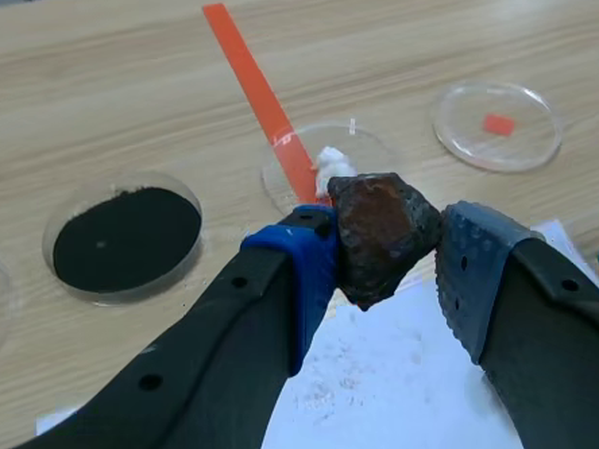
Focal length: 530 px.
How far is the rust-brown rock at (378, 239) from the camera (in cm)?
13.4
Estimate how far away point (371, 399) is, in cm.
25.6
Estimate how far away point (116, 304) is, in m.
0.28
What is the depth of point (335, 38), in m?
0.45
